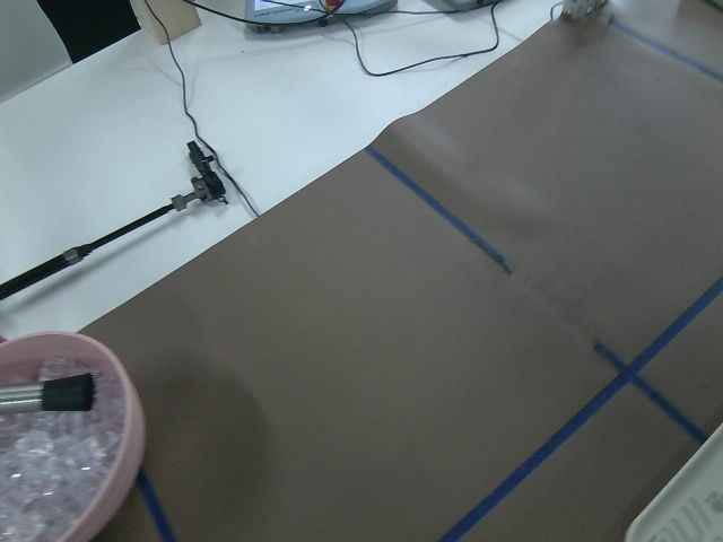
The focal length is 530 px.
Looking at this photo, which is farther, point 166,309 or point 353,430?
point 166,309

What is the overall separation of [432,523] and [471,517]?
3.2cm

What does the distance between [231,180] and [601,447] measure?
50.3 cm

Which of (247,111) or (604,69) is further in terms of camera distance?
(247,111)

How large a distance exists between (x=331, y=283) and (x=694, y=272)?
0.363m

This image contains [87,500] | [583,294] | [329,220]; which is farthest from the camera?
[329,220]

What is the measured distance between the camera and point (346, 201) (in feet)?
2.032

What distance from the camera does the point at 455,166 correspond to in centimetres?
61.7

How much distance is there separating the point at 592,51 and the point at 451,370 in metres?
0.494

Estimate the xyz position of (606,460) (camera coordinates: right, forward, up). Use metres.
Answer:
(0.205, 0.441, -0.157)

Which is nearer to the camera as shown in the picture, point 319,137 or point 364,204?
point 364,204

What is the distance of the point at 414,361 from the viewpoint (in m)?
0.506

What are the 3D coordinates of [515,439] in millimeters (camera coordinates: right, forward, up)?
(134, 457, -144)

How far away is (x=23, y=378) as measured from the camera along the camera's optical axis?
1.518 ft

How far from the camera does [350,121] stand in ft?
2.331

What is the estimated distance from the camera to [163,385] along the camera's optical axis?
1.660 ft

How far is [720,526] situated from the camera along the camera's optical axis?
402 mm

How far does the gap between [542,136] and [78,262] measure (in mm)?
565

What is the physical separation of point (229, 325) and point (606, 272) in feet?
1.255

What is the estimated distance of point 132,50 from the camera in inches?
33.62

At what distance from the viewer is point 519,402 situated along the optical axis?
0.476m

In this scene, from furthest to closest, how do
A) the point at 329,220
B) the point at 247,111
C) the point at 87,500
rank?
the point at 247,111 → the point at 329,220 → the point at 87,500

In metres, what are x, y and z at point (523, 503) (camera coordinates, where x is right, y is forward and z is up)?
(0.131, 0.426, -0.186)
